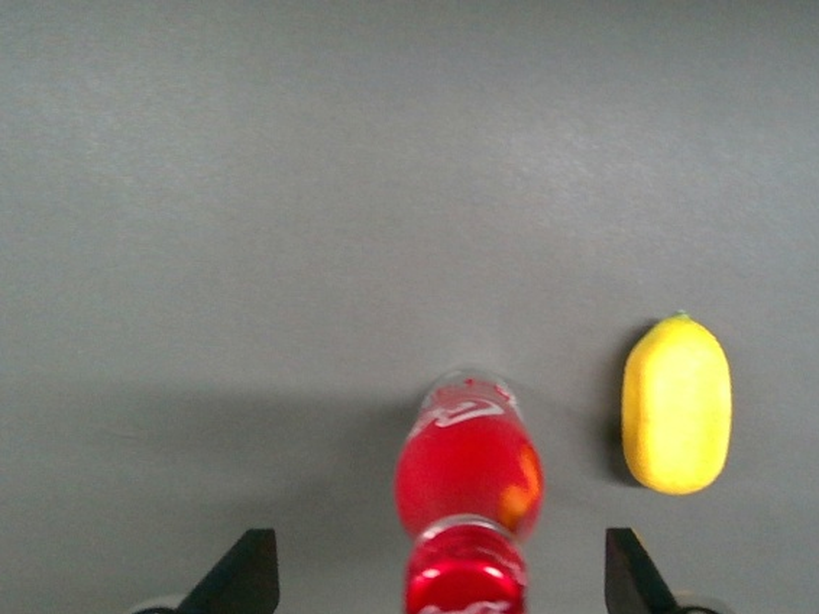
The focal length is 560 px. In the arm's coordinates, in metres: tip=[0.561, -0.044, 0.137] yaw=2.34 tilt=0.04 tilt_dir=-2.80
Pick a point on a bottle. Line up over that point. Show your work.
Bottle: at (468, 471)
Where the gripper would land: (435, 539)
Gap right in the image: about 0.010 m
Gap up in the image: about 0.014 m
Image right, in the arm's axes = (cos(yaw), sin(yaw)) = (cos(2.34), sin(2.34)) = (-0.696, 0.718)
Image up, in the arm's axes = (-sin(yaw), cos(yaw)) = (-0.718, -0.696)
Move = gap right * image right + gap up * image up = 0.010 * (-0.696, 0.718) + 0.014 * (-0.718, -0.696) = (-0.017, -0.003) m
Goal = tip + move = (0.561, -0.044) + (-0.017, -0.003) = (0.544, -0.047) m
Distance to move = sqrt((-0.017)^2 + (-0.003)^2) = 0.017 m
Lined up before moving (within 0.02 m)? 0.017 < 0.02, so yes
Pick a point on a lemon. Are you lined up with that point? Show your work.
Lemon: at (676, 398)
Where the gripper would land: (435, 539)
Gap right in the image: about 0.106 m
Gap up in the image: about 0.017 m
Image right, in the arm's axes = (cos(yaw), sin(yaw)) = (cos(2.34), sin(2.34)) = (-0.696, 0.718)
Image up, in the arm's axes = (-sin(yaw), cos(yaw)) = (-0.718, -0.696)
Move = gap right * image right + gap up * image up = 0.106 * (-0.696, 0.718) + 0.017 * (-0.718, -0.696) = (-0.086, 0.064) m
Goal = tip + move = (0.561, -0.044) + (-0.086, 0.064) = (0.475, 0.020) m
Distance to move = sqrt((-0.086)^2 + 0.064^2) = 0.107 m
Lined up (within 0.02 m)? 0.107 >= 0.02, so no
